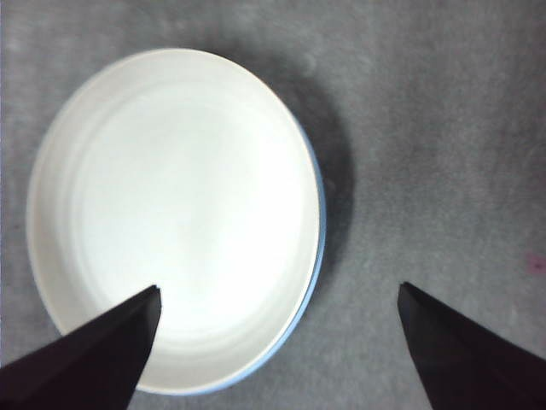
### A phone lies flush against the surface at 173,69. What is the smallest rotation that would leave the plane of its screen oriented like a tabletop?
43°.

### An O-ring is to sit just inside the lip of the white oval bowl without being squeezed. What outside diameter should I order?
19.6 cm.

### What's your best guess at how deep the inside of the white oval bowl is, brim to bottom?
2.9 cm.

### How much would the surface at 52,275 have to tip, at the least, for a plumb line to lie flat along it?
32°.

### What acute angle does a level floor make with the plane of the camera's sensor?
23°.

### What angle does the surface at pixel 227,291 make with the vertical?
87°.

